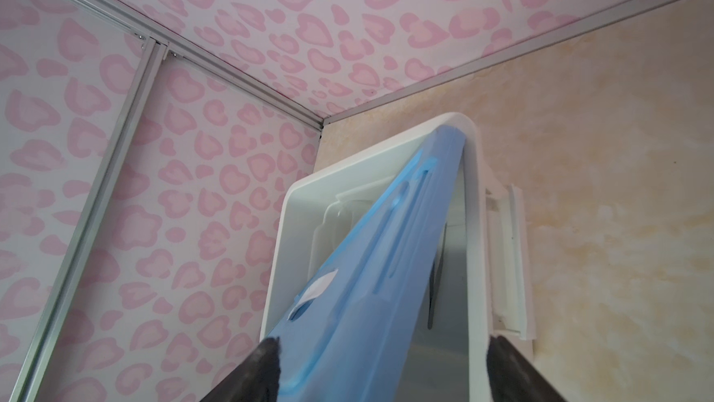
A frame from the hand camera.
Say the white bin located at (473, 247) is blown rightward. Does it drift toward the middle or the edge of the image? Answer: the edge
Were the white bin located at (473, 247) exchanged with an item placed at the very middle of the picture, in which direction, left or right, would the white bin located at (473, 247) be carried? Answer: left
